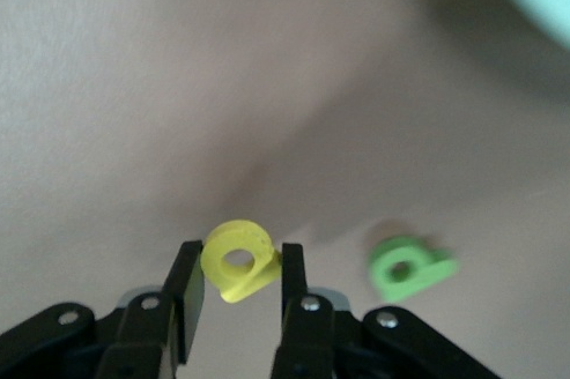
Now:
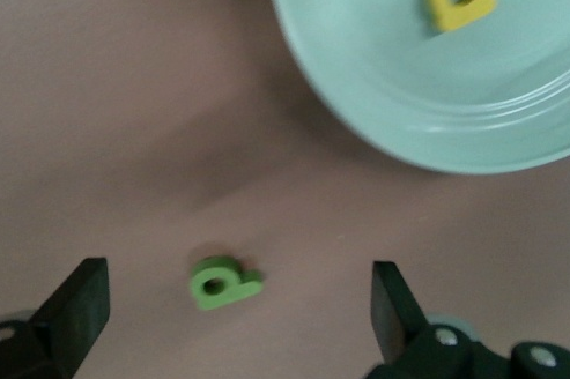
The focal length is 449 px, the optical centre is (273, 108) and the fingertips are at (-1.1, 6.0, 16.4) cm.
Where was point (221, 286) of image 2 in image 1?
[409, 270]
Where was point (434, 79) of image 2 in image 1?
out of view
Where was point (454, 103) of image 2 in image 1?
out of view
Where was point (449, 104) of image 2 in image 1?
out of view
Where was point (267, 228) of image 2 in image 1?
[454, 190]
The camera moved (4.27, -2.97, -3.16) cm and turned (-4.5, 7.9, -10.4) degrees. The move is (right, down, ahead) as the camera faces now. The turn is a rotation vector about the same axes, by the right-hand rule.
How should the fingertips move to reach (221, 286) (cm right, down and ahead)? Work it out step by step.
Match in image 1: (409, 270)
Lens distortion: small
Without the rotation = (409, 270) rotated by (4.5, -7.9, 10.4) degrees = (315, 243)
Parallax in x = 315 - 221 = 94 px
Pixels from centre = 315 - 273 = 42 px
Depth = (focal length * move right - pixels from centre * move ahead) / parallax = (449 * 4.27 - 42 * (-3.16)) / 94 = (1917.23 - (-132.72)) / 94 = 2049.95 / 94 = 21.8 cm
Right of the camera = (x - centre x) * depth / focal length = (221 - 273) * 21.8 / 449 = -2.5 cm
Down from the camera = (y - centre y) * depth / focal length = (286 - 108) * 21.8 / 449 = 8.6 cm
Offset = (right, down, depth) - fingertips = (-2.5, 8.6, 21.8) - (-1.1, 6.0, 16.4) = (-1.4, 2.6, 5.4) cm
Between the fingers? no
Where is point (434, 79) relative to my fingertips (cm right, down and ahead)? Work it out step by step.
Match in image 1: out of view, so can't triangulate
Depth: about 19.1 cm
Right of the camera = (x - centre x) * depth / focal length = (434 - 273) * 19.1 / 449 = 6.8 cm
Down from the camera = (y - centre y) * depth / focal length = (79 - 108) * 19.1 / 449 = -1.2 cm
Offset = (right, down, depth) - fingertips = (6.8, -1.2, 19.1) - (-1.1, 6.0, 16.4) = (7.9, -7.2, 2.7) cm
Between the fingers? no
